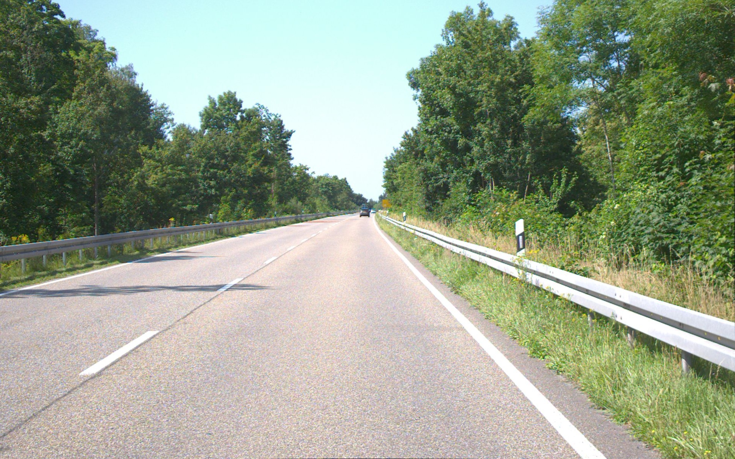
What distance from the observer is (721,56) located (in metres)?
20.1

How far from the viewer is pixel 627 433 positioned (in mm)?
8910

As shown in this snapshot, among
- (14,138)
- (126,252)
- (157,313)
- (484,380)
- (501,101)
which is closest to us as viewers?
(484,380)

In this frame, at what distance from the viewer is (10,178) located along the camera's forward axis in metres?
42.1

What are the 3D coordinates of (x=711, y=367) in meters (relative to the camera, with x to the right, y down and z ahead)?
(2.63, 1.08, 9.99)

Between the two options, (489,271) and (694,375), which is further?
(489,271)

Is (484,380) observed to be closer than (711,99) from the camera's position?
Yes

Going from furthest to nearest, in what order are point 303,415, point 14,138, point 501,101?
point 501,101
point 14,138
point 303,415

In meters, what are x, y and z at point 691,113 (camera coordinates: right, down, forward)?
(5.24, -1.78, 21.04)

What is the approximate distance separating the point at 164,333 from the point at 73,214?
1467 inches

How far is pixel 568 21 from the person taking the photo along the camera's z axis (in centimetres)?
3505

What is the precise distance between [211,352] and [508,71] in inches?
1682

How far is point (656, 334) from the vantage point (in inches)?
419

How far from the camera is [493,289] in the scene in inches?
765

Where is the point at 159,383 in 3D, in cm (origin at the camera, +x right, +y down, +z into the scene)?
(-179, 137, 1142)

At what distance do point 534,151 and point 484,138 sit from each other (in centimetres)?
350

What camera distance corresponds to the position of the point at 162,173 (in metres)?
72.9

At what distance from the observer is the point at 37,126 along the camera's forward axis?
141 ft

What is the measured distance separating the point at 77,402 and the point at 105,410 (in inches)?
16.6

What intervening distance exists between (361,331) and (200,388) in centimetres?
531

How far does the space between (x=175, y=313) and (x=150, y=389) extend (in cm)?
781

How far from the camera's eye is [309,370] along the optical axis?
483 inches

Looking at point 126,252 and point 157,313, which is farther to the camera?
point 126,252
